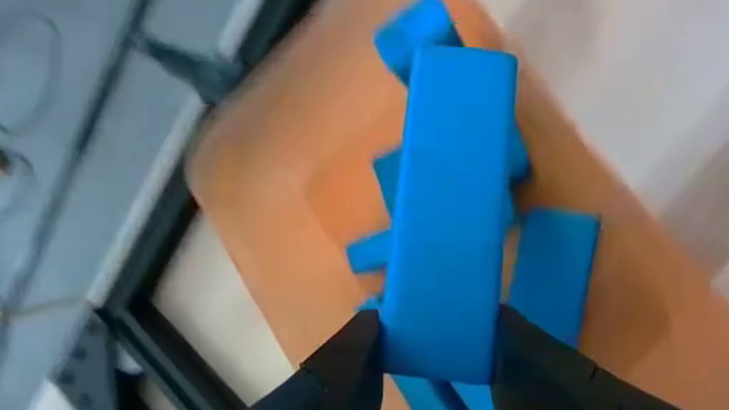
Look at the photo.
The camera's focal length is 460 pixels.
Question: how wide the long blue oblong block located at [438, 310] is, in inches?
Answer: 0.9

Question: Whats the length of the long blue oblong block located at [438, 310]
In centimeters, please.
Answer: 7.4

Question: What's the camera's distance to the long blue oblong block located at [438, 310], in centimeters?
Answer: 9.5

